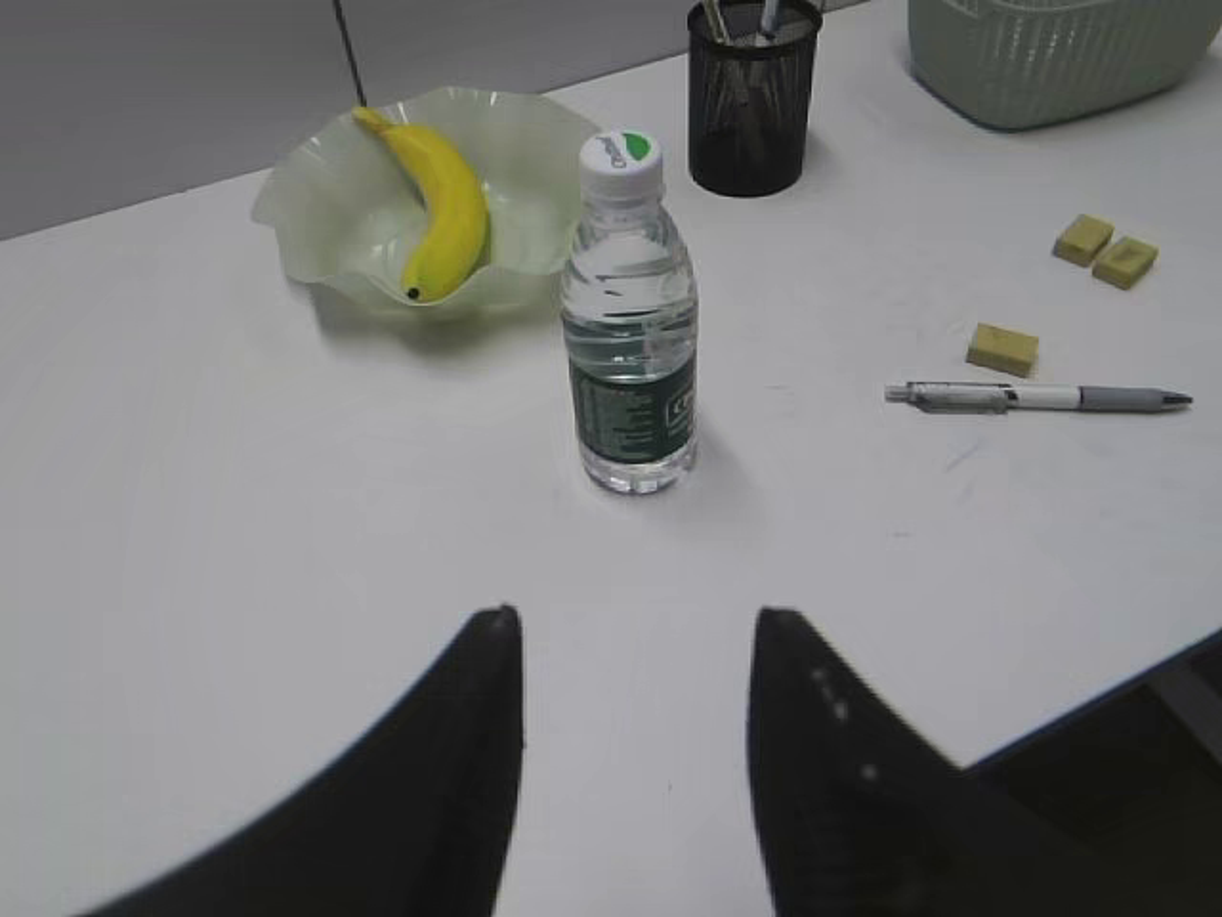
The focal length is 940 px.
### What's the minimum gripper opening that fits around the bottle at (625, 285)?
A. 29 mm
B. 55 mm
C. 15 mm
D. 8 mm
B

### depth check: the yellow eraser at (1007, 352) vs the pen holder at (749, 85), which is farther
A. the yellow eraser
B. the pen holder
B

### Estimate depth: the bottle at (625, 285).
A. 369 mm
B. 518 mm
A

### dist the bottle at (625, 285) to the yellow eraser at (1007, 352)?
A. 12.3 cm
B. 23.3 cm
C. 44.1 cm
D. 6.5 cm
B

